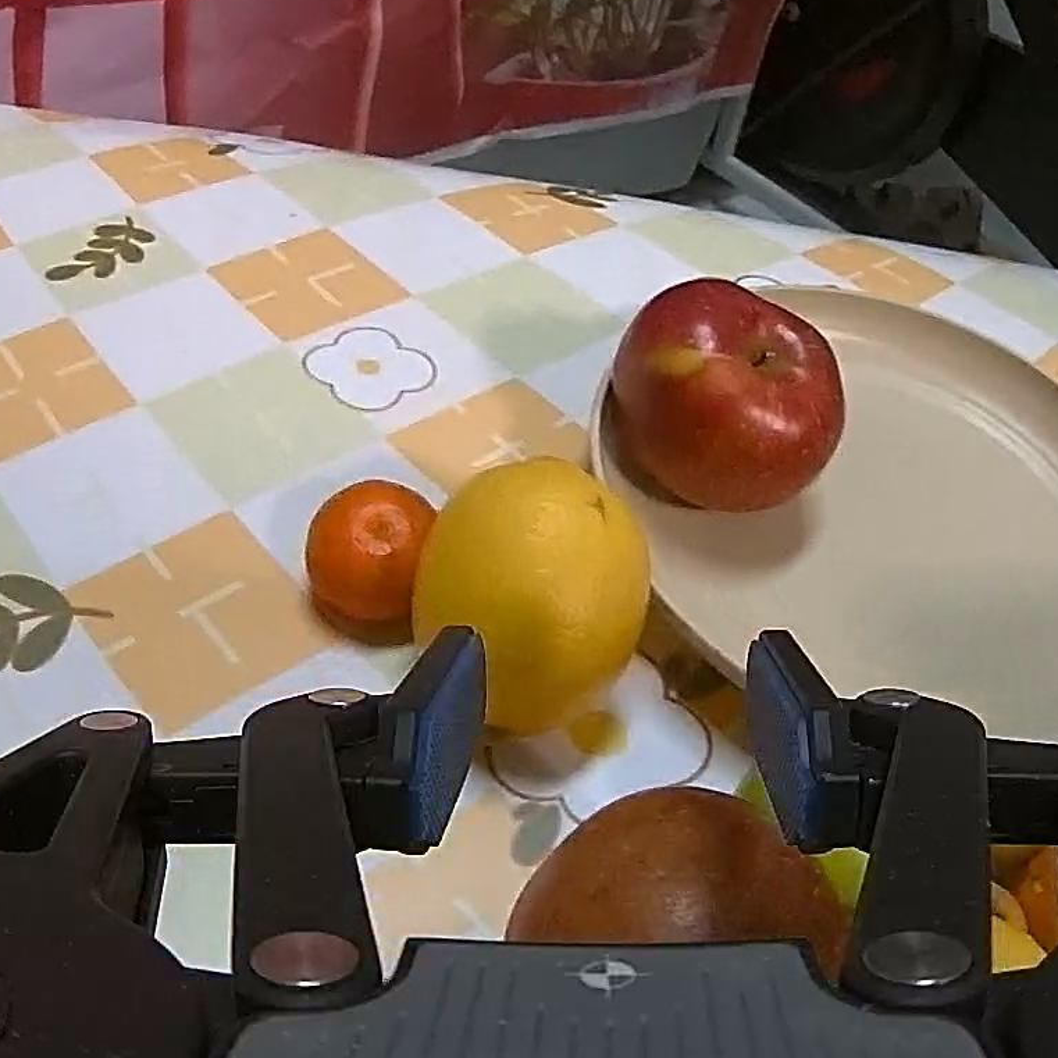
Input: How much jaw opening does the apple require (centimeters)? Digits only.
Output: 6.7
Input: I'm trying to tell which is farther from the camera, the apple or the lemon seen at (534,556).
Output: apple
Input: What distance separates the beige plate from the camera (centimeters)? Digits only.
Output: 32.2
